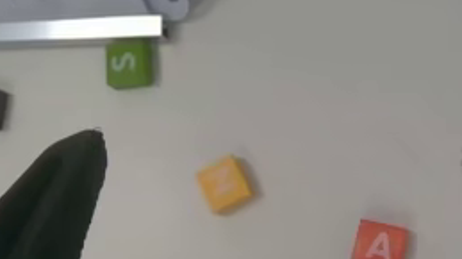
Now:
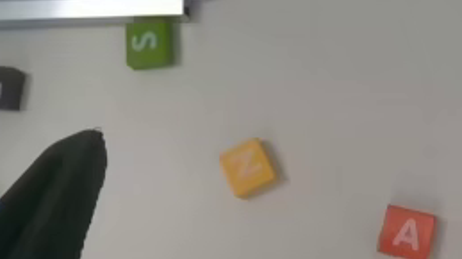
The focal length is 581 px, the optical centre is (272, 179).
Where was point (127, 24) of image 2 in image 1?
[107, 45]
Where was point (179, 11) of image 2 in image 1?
[157, 32]
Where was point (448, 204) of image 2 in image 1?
[419, 217]
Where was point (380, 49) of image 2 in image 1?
[352, 67]
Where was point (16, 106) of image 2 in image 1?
out of view
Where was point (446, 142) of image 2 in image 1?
[417, 157]
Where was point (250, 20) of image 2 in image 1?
[227, 41]
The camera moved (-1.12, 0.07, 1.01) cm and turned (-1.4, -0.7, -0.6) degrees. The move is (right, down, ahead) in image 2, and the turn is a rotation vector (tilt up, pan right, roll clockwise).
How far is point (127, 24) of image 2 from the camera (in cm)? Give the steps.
Match in image 1: (107, 45)
Lens distortion: small
Without the rotation = (107, 45) rotated by (1.4, 0.7, 0.6) degrees = (115, 29)
Parallax in x = 115 − 127 = -12 px
Pixels from centre = 115 − 272 = -157 px
Depth = (focal length × move right − pixels from centre × move ahead) / parallax = (581 × (-1.12) − (-157) × 1.01) / (-12) = (-650.72 − (-158.57)) / (-12) = -492.15 / (-12) = 41.0 cm
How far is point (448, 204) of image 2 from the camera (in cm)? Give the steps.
Match in image 1: (419, 217)
Lens distortion: small
Without the rotation = (419, 217) rotated by (1.4, 0.7, 0.6) degrees = (426, 204)
Parallax in x = 426 − 448 = -22 px
Pixels from centre = 426 − 272 = 154 px
Depth = (focal length × move right − pixels from centre × move ahead) / parallax = (581 × (-1.12) − 154 × 1.01) / (-22) = (-650.72 − 155.54) / (-22) = -806.26 / (-22) = 36.6 cm
